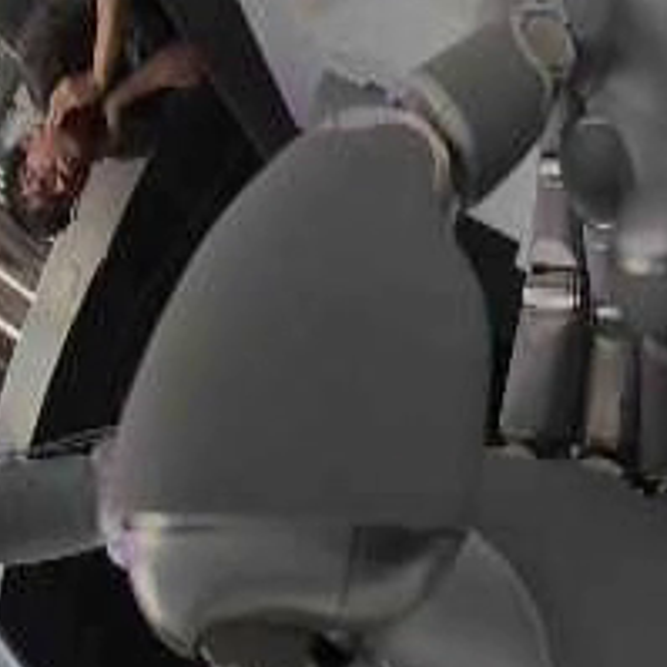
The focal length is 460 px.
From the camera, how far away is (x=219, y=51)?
31.2cm

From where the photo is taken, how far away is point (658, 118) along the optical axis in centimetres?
10.7

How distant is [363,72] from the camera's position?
170 mm

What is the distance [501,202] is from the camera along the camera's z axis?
0.738 feet

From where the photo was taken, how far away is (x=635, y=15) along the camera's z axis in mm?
83

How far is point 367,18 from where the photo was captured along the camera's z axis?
0.141 meters

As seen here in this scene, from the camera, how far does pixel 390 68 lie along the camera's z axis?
161mm

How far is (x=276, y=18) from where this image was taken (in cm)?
19.7

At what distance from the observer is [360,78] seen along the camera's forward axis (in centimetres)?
17.5
